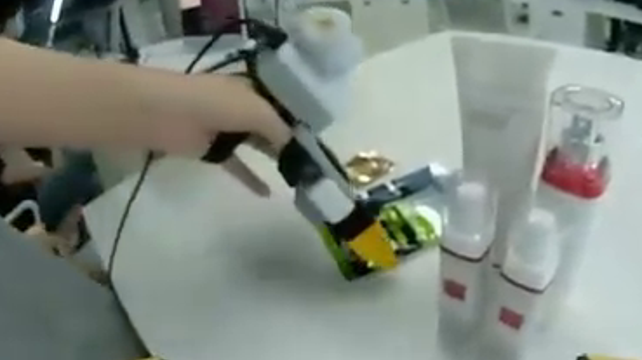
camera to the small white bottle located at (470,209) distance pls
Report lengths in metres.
0.193 m

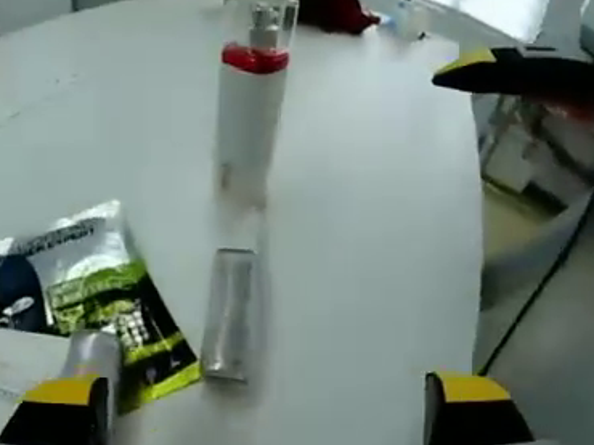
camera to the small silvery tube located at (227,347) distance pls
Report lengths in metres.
0.168 m

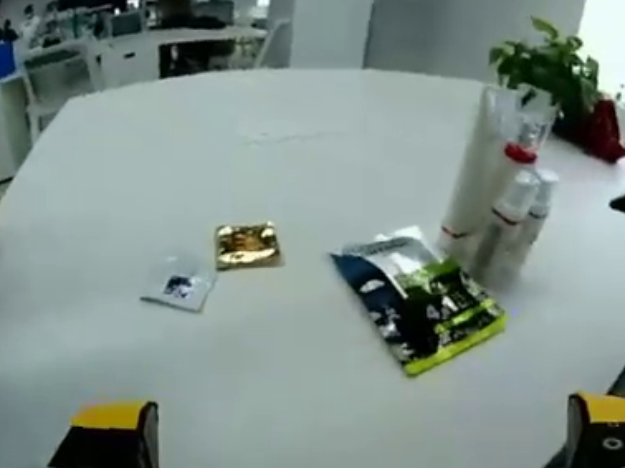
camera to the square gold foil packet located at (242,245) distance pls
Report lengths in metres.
0.347 m

